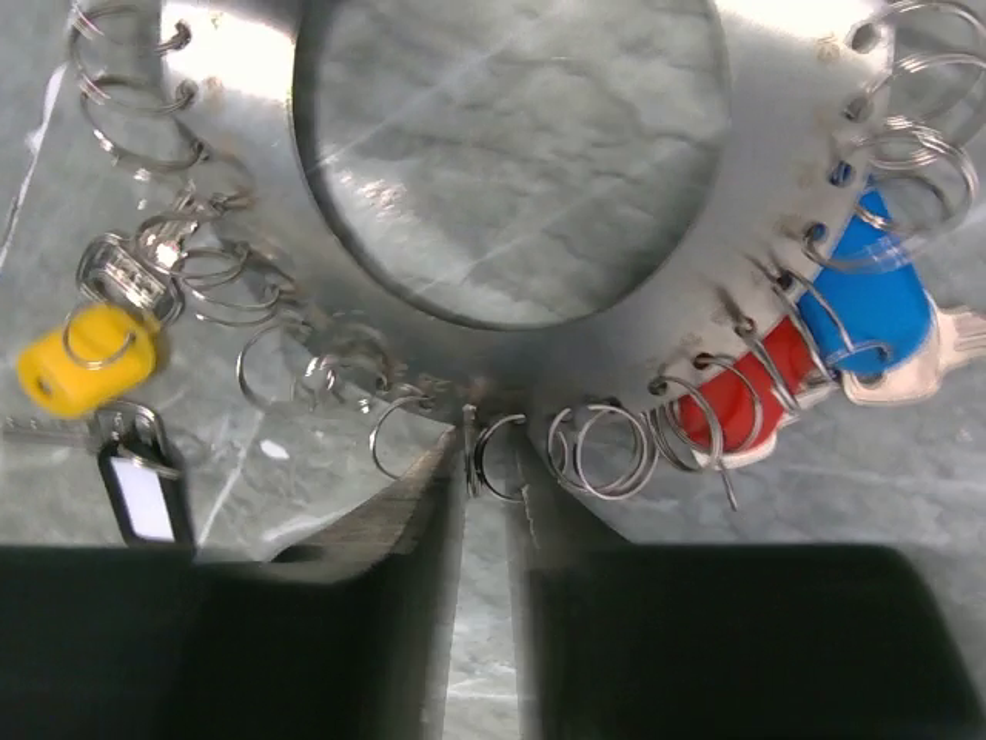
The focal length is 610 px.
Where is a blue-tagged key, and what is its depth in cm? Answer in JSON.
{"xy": [882, 307], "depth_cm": 12.2}
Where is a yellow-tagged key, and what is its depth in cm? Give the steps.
Position in the image: (100, 355)
Edges: (64, 325), (118, 395)
Size in the image = √((118 - 64)² + (395 - 325)²) = 88 px
Real size ≈ 2.2 cm
Distance from the camera = focal length × real size / size in the image = 610 × 2.2 / 88 = 15.2 cm
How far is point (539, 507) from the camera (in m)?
0.094
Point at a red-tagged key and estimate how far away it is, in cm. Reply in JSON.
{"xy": [727, 393], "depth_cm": 13.7}
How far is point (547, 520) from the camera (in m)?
0.089
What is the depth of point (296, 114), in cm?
12.9
